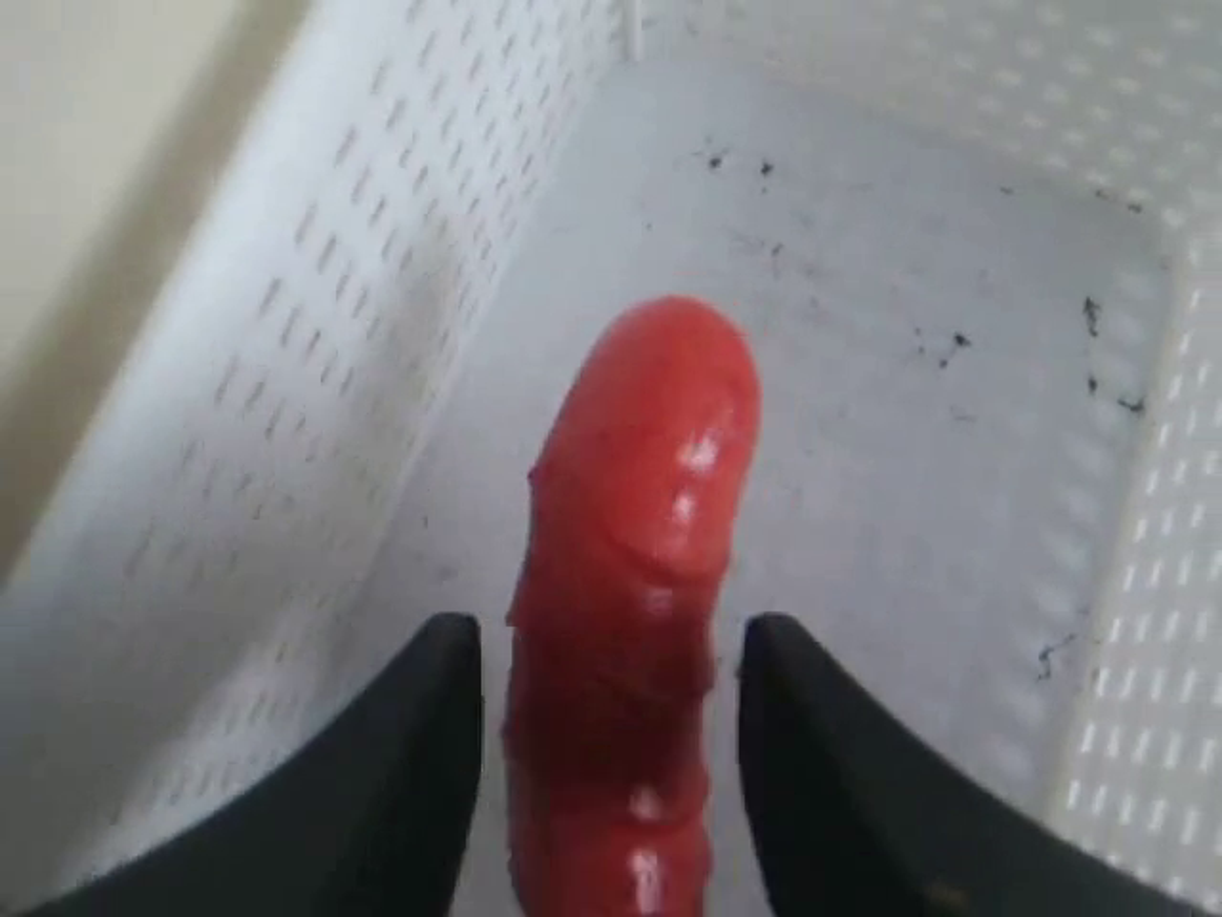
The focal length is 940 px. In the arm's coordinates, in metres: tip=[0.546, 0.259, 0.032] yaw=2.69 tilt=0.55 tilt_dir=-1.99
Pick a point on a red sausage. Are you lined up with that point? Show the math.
Red sausage: pixel (640, 497)
Where the gripper would land: (619, 685)
Offset right in the picture ≈ 0.001 m
Offset up in the picture ≈ 0.021 m
Picture right, in the arm's axes = (cos(yaw), sin(yaw)) = (cos(2.69), sin(2.69)) = (-0.900, 0.436)
Picture up, in the arm's axes = (-sin(yaw), cos(yaw)) = (-0.436, -0.900)
Move = offset right · picture right + offset up · picture up = 0.001 · (-0.900, 0.436) + 0.021 · (-0.436, -0.900) = (-0.010, -0.018) m
Goal = tip + move = (0.546, 0.259) + (-0.010, -0.018) = (0.536, 0.241) m
Distance to move = √((-0.010)² + (-0.018)²) = 0.021 m
Lined up (within 0.02 m)? 0.021 ≥ 0.02, so no
